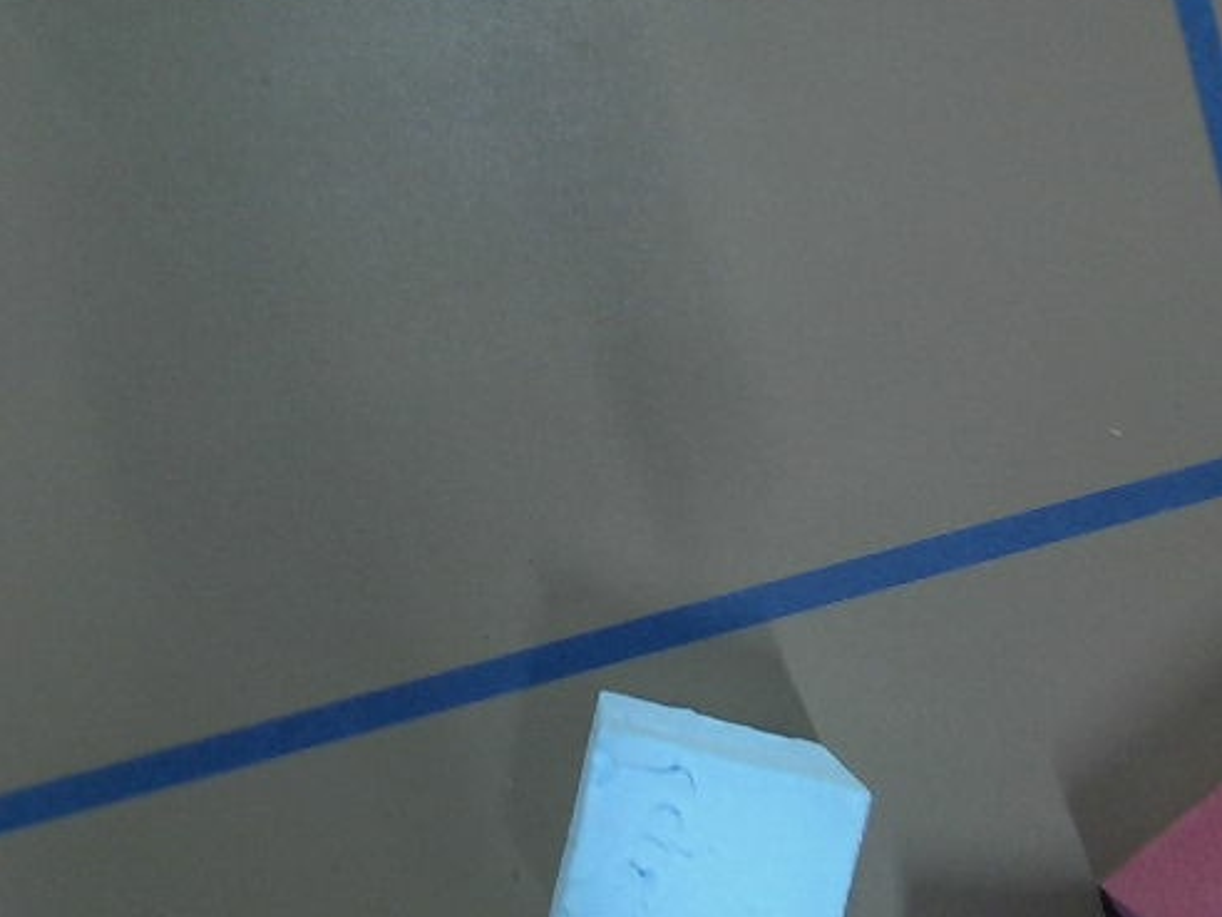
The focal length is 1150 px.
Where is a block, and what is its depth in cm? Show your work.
Location: (714, 838)
Endpoints: (568, 844), (846, 906)
Size in pixels = √((846 − 568)² + (906 − 844)²) = 285 px
Actual size ≈ 5.8 cm
Depth = focal length × actual size ÷ size in pixels = 1150 × 5.8 ÷ 285 = 23.4 cm
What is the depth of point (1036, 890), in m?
0.285
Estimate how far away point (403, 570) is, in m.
0.282
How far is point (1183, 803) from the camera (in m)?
0.287
